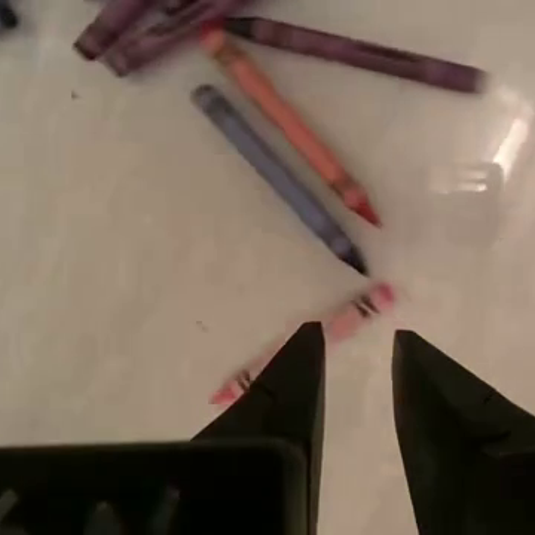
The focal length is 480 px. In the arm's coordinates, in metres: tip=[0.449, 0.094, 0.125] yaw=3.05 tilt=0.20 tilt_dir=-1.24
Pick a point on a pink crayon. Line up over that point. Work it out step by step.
Pink crayon: pixel (347, 318)
Spot straight below the gripper: (354, 268)
Gap right in the picture: about -0.003 m
Gap up in the picture: about -0.023 m
Picture right, in the arm's axes = (cos(yaw), sin(yaw)) = (cos(3.05), sin(3.05)) = (-0.996, 0.091)
Picture up, in the arm's axes = (-sin(yaw), cos(yaw)) = (-0.091, -0.996)
Move = gap right * picture right + gap up * picture up = -0.003 * (-0.996, 0.091) + (-0.023) * (-0.091, -0.996) = (0.005, 0.023) m
Target = tip + move = (0.449, 0.094) + (0.005, 0.023) = (0.454, 0.117) m
Length of the move = sqrt(0.005^2 + 0.023^2) = 0.024 m
Lined up to begin with (within 0.02 m)? 0.024 >= 0.02, so no
